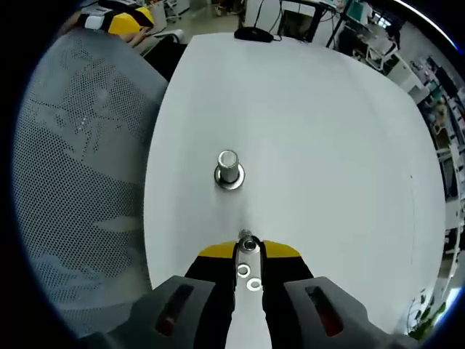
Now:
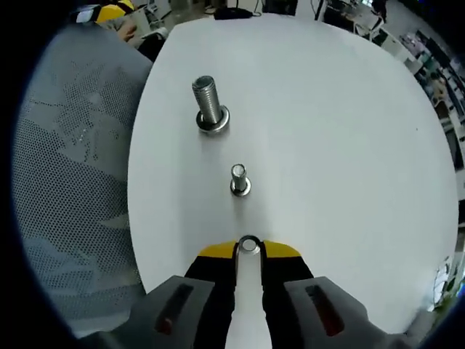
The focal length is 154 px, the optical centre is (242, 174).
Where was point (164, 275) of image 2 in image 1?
hidden
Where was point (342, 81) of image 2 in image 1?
[351, 129]
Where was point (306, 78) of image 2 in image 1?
[318, 127]
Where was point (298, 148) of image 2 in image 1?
[299, 205]
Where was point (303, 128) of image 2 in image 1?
[306, 185]
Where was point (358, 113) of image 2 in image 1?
[359, 166]
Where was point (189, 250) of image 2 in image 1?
hidden
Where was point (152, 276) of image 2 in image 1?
hidden
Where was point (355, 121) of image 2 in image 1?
[355, 175]
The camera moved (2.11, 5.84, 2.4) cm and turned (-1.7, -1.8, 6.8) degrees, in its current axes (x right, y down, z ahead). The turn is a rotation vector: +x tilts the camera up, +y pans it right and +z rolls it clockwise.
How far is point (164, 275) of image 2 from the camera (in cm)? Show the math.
Match in image 1: hidden, so can't triangulate
Estimated depth ≈ 13.3 cm
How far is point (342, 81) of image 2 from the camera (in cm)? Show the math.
Match in image 1: (351, 129)
Lens distortion: too large to triangulate
Estimated depth ≈ 21.8 cm
